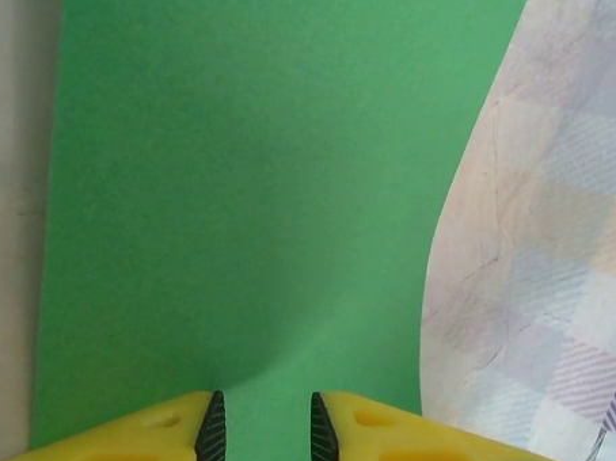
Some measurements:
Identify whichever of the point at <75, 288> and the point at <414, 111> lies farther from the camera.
the point at <414, 111>

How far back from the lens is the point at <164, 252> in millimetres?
74 millimetres

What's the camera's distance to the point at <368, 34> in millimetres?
91 millimetres

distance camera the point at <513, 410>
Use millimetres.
268 millimetres

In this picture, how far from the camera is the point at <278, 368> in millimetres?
104 millimetres

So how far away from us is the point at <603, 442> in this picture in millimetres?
667 millimetres

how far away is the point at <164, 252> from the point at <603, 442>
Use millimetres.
742 millimetres

